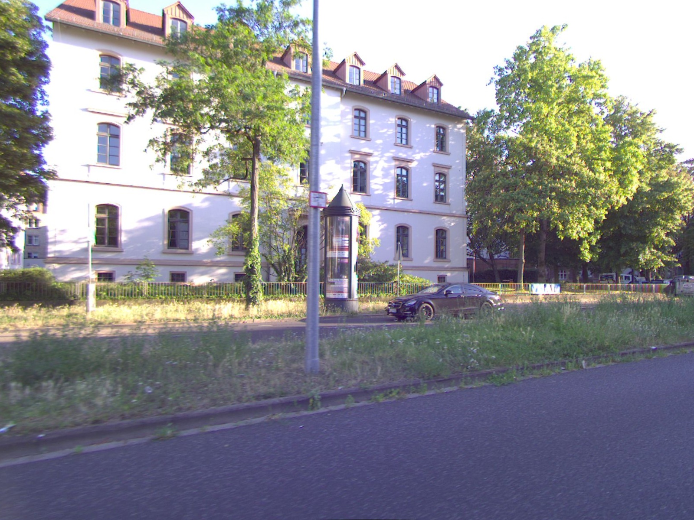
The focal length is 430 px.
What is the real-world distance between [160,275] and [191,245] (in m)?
2.27

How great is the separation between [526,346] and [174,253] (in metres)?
21.7

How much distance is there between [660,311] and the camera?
10.5 metres

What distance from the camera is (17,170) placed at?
15.6 meters

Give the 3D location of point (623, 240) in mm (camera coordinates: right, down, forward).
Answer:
(22327, -1537, 33312)

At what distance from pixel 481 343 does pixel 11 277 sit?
19521 millimetres

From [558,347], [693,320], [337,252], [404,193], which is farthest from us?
[404,193]

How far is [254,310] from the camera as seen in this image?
1635 cm

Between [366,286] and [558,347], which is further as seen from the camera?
[366,286]

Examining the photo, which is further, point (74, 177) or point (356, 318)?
point (74, 177)

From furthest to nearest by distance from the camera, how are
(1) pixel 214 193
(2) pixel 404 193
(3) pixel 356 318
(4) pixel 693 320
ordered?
(2) pixel 404 193 > (1) pixel 214 193 > (3) pixel 356 318 > (4) pixel 693 320

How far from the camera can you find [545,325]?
8264 millimetres

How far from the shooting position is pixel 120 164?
23373 mm

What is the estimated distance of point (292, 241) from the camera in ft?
88.0

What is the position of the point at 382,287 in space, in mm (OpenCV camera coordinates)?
(2034, 1487, 24339)

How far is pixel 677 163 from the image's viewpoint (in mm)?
55051

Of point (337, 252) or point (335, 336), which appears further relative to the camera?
point (337, 252)

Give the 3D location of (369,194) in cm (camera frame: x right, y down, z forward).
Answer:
(161, -440, 2978)

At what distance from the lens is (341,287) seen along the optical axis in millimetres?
18439

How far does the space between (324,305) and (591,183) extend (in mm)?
18779

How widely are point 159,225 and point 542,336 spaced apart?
864 inches

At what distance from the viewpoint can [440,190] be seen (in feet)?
115

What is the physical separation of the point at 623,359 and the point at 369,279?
1747 centimetres
